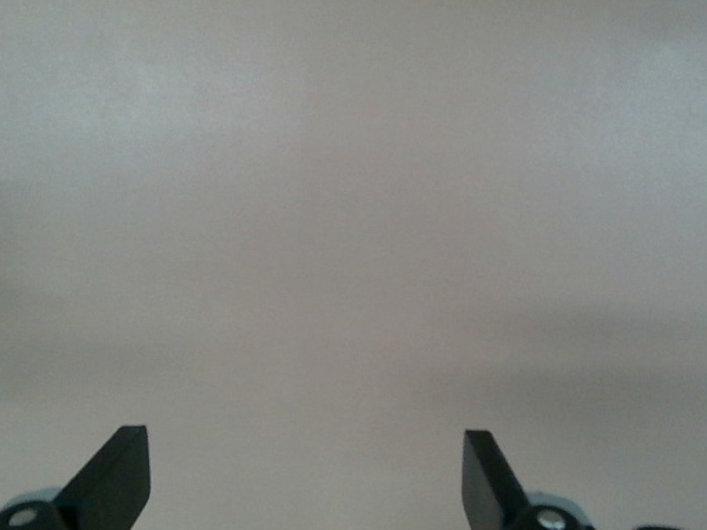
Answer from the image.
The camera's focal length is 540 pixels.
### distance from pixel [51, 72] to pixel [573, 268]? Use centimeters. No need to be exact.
60 centimeters

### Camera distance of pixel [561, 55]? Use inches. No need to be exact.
21 inches

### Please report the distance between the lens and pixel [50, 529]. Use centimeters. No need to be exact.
11 centimeters

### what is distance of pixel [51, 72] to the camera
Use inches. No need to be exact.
22 inches

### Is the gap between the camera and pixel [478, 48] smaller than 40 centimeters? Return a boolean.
false

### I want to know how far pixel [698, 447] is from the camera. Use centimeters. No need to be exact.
60 centimeters

